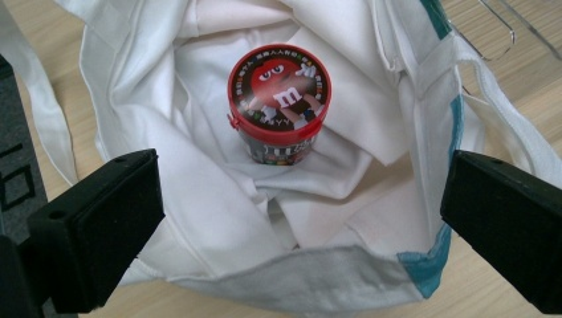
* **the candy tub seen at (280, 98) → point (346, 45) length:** 10.2 cm.
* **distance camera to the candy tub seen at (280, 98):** 17.2 cm.
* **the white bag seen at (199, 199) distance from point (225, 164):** 5.9 cm.
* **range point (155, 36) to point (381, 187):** 21.4 cm.
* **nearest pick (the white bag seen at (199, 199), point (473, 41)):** The white bag seen at (199, 199).
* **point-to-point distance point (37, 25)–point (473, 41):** 44.9 cm.
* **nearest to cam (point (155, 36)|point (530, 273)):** Point (530, 273).
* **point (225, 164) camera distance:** 23.1 cm.
